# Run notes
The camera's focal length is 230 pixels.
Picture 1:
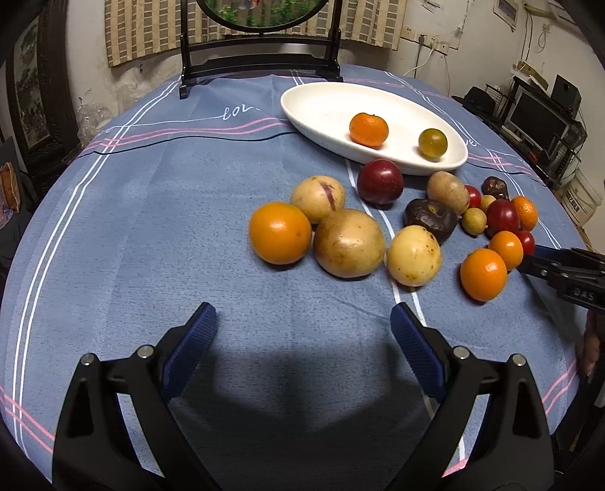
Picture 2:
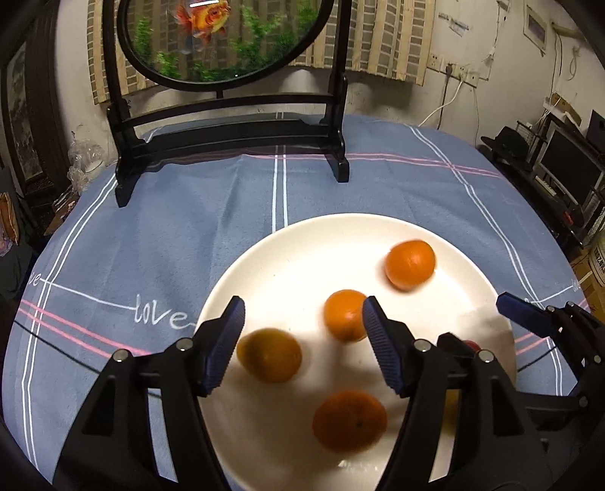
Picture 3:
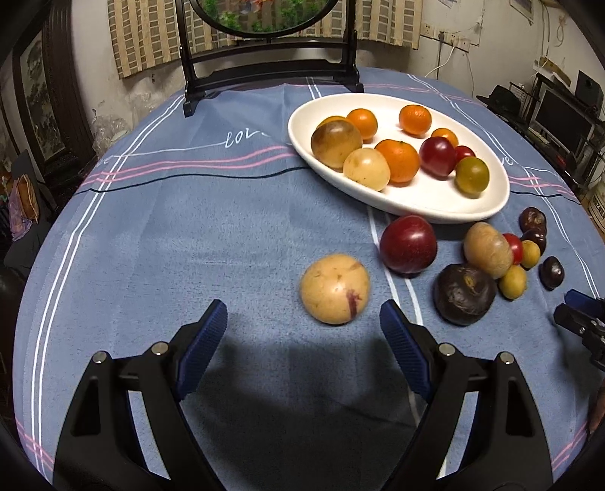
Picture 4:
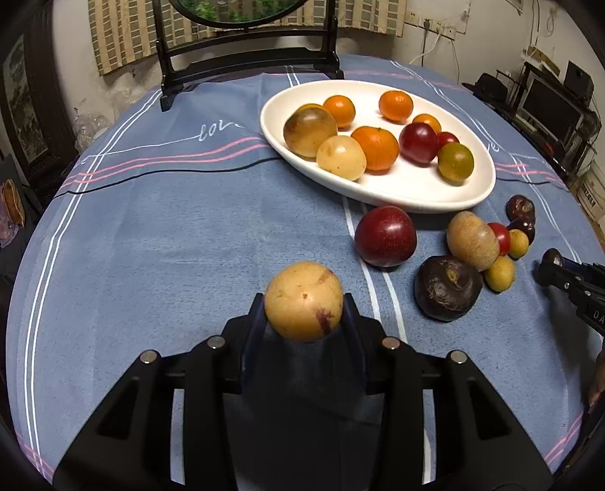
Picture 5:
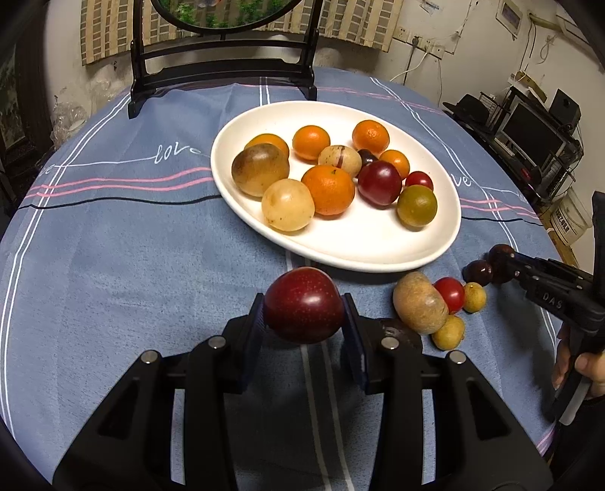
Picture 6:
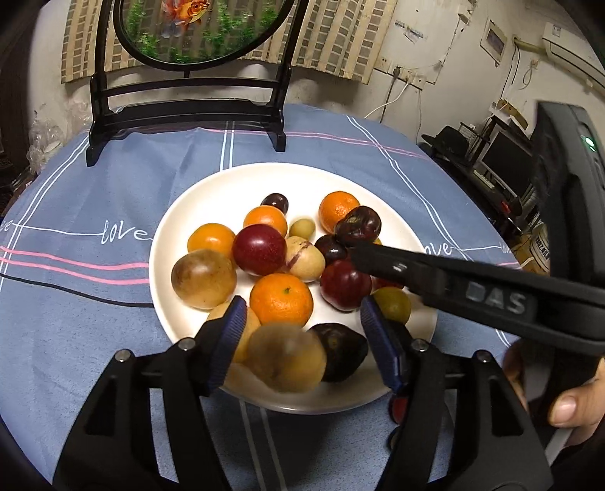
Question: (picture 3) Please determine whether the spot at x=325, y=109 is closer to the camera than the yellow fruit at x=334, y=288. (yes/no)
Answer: No

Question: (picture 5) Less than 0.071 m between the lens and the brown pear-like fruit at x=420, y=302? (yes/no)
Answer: No

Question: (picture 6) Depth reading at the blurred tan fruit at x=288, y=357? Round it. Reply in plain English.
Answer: It's roughly 0.10 m from the lens.

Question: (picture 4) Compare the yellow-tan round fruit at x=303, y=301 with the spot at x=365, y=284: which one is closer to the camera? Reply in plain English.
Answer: Pretty sure it's the yellow-tan round fruit at x=303, y=301.

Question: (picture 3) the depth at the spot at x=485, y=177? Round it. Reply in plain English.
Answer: About 0.17 m.

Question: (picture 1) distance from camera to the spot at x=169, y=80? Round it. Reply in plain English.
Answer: Roughly 0.44 m from the viewpoint.

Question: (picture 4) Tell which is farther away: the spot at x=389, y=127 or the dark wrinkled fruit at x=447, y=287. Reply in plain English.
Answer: I'd go with the spot at x=389, y=127.

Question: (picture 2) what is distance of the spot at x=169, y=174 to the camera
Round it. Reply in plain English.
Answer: 0.31 m from the camera.

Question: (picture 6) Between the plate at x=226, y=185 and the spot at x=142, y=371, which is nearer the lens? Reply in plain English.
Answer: The spot at x=142, y=371, I think.

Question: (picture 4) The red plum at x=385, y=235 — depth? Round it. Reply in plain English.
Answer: Roughly 0.12 m.

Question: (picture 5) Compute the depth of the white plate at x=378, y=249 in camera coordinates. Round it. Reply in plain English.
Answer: Maybe 0.18 m.

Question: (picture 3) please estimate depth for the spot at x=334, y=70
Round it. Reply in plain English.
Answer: It's 0.40 m away.

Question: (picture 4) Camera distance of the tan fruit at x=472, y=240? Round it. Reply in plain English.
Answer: 0.12 m.

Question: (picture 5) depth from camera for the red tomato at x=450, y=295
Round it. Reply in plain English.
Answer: Roughly 0.14 m.

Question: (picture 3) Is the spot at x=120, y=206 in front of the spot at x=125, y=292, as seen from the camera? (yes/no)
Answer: No

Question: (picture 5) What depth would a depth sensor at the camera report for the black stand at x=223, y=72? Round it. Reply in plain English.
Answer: About 0.34 m from the camera.

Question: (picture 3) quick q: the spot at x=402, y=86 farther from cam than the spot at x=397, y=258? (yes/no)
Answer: Yes

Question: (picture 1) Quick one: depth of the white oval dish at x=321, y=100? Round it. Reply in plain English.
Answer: Around 0.31 m.

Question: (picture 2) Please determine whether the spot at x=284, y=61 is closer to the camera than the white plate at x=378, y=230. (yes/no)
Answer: No

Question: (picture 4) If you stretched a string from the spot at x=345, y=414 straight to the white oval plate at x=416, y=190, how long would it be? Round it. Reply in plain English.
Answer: About 0.18 m, straight-line.

